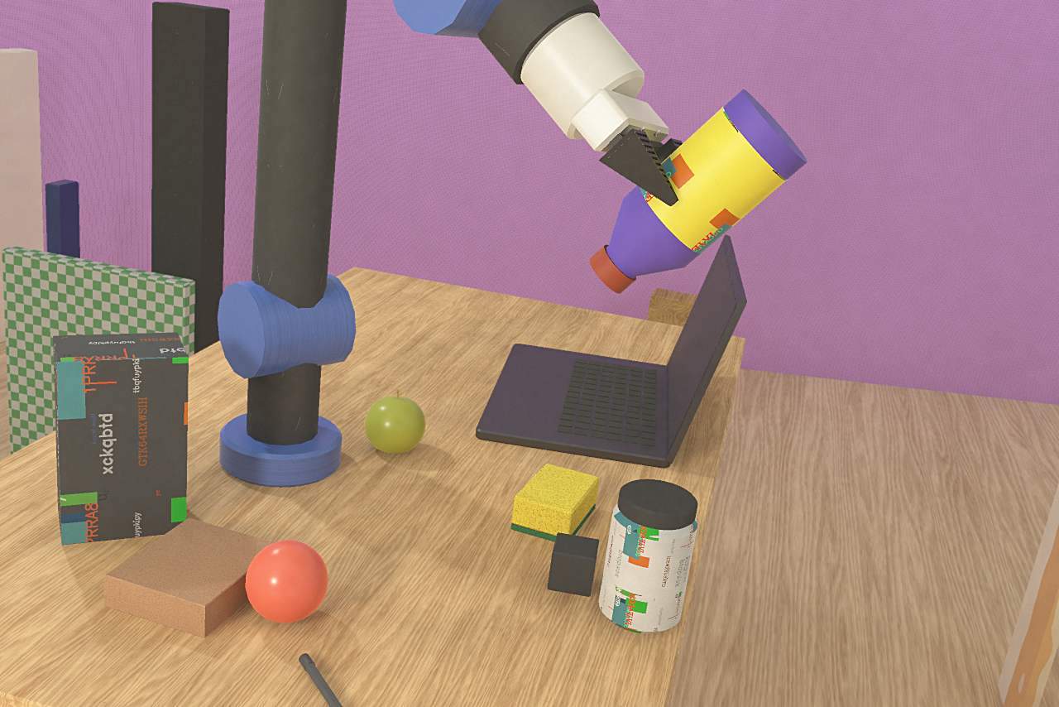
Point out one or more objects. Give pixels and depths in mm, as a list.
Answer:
- sponge (554, 502): 1010 mm
- box (185, 577): 834 mm

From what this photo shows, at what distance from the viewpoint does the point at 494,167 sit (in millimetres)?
4043

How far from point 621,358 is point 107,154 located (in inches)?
124.13

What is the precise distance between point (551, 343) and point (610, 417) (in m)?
0.299

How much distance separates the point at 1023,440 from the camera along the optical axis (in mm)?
3886

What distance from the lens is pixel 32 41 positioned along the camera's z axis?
3918 millimetres

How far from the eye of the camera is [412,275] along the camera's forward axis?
418.1 centimetres

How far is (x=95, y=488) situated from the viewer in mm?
903

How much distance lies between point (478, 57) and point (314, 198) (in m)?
3.072

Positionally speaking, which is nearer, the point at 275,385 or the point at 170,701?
the point at 170,701

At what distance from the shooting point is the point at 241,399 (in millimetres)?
1244

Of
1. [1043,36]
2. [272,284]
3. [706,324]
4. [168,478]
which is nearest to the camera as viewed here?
[168,478]

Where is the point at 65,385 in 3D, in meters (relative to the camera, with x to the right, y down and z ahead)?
(-0.369, 0.025, 0.864)

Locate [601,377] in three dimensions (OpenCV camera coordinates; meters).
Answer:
(0.094, 0.031, 1.418)

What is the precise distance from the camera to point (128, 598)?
823 millimetres

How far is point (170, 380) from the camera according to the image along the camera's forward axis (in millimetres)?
898

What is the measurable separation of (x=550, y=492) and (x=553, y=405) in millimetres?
285
